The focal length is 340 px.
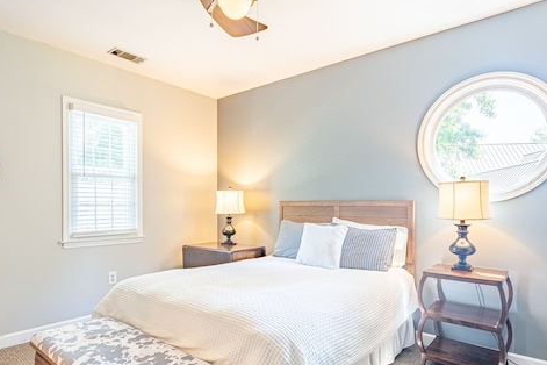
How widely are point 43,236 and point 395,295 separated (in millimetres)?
3039

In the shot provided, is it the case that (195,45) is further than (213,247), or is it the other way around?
(213,247)

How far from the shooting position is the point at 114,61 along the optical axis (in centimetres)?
345

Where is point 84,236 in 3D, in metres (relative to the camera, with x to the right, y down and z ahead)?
(-1.87, 0.54, 3.22)

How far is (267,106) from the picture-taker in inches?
163

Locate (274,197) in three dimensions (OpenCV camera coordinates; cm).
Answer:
(1, 18, 402)

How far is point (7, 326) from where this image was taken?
272cm

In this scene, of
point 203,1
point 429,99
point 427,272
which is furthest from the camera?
point 429,99

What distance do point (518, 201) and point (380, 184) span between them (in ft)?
3.46

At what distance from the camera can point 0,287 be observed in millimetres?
2699

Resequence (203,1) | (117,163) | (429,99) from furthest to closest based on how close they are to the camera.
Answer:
1. (117,163)
2. (429,99)
3. (203,1)

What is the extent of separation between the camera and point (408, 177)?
3.03 meters

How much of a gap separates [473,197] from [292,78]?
91.8 inches

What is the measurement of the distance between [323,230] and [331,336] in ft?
4.52

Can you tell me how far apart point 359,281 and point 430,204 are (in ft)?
3.53

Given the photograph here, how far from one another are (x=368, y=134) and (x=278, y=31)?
124 centimetres

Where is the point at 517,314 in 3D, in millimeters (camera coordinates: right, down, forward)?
(1797, 978, 2453)

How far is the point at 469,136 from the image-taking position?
2843 millimetres

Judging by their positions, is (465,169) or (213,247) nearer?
(465,169)

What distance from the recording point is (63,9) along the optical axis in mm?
2568

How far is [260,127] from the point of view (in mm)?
4190

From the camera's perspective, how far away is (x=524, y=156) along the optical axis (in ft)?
8.53

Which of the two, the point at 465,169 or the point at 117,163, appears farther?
the point at 117,163
